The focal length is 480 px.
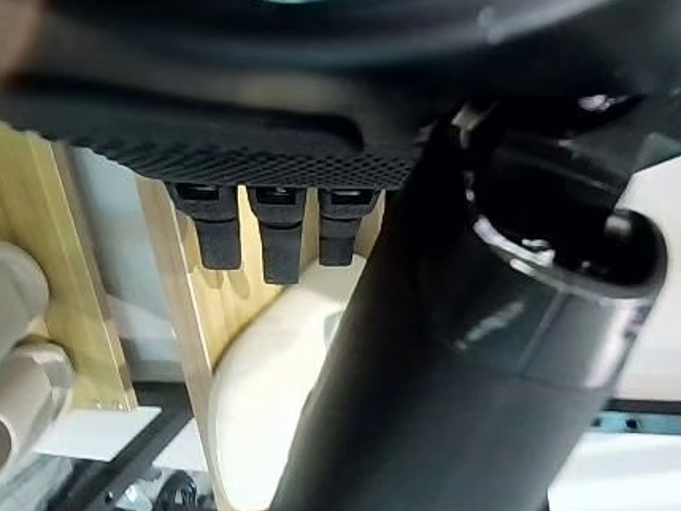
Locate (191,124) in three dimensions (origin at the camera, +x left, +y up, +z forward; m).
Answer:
(0.019, 0.017, 0.063)

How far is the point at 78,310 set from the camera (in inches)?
20.15

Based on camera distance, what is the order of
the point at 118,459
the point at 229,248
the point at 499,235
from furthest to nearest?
the point at 118,459
the point at 229,248
the point at 499,235

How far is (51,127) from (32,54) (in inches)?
0.60

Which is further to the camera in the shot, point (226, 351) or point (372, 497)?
point (226, 351)

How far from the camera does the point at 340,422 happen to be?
60mm

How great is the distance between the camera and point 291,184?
3.58 inches

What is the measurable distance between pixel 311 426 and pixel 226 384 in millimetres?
159

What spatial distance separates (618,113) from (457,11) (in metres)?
0.023

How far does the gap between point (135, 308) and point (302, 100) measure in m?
0.527

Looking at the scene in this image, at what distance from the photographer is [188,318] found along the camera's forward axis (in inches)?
8.16

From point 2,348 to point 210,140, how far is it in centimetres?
45.7

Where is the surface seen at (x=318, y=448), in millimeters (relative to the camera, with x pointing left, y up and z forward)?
(3, -26, 63)

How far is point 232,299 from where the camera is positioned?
0.224m

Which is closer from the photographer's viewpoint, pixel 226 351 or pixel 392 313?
pixel 392 313

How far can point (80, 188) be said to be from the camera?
48.4 centimetres

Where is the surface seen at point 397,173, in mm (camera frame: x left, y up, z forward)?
(-10, 14, 83)

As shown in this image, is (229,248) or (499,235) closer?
(499,235)

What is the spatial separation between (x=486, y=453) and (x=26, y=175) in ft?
1.752

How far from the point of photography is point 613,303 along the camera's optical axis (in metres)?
0.048

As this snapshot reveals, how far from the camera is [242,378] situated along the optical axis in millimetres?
216

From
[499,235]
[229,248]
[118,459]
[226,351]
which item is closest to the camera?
[499,235]

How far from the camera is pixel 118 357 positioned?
537mm
